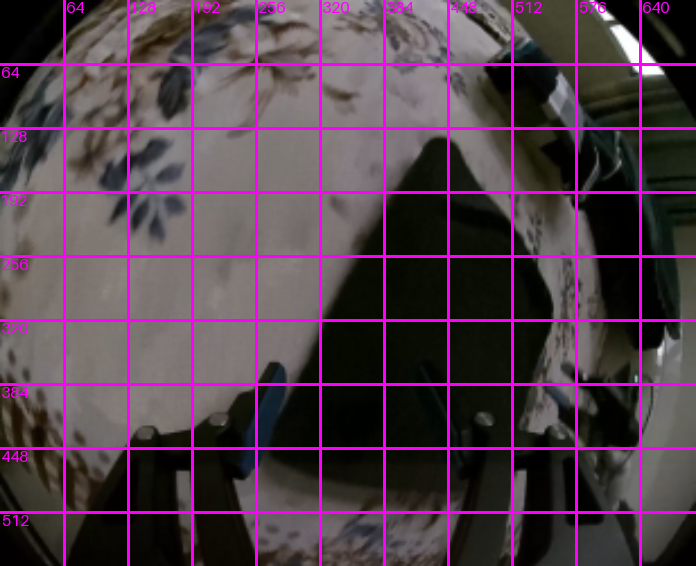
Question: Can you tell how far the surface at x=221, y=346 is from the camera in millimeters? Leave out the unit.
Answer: 142

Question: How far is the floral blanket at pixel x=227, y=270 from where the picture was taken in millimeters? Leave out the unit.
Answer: 143

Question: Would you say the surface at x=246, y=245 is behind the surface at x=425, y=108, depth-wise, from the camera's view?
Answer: no

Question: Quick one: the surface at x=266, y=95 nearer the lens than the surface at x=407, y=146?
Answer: yes

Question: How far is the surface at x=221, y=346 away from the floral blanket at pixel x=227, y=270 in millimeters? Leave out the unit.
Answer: 44

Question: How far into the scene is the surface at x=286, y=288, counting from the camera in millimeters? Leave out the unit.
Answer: 160

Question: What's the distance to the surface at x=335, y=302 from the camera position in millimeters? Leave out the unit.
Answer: 173

